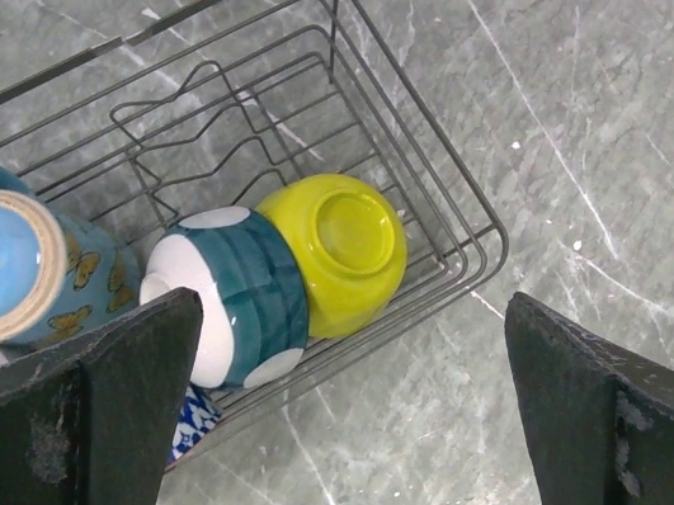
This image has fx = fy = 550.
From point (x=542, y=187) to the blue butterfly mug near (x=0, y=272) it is 37.6 centimetres.
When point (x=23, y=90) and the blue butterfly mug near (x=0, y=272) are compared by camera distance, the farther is point (x=23, y=90).
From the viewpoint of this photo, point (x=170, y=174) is 45.4 centimetres away.
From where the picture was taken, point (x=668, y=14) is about 45.5 centimetres away.
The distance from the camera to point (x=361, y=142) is 45.0 centimetres.
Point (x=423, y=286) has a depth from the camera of 40.8 centimetres.
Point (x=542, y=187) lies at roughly 43.3 centimetres from the camera.
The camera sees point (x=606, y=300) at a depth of 41.4 centimetres.
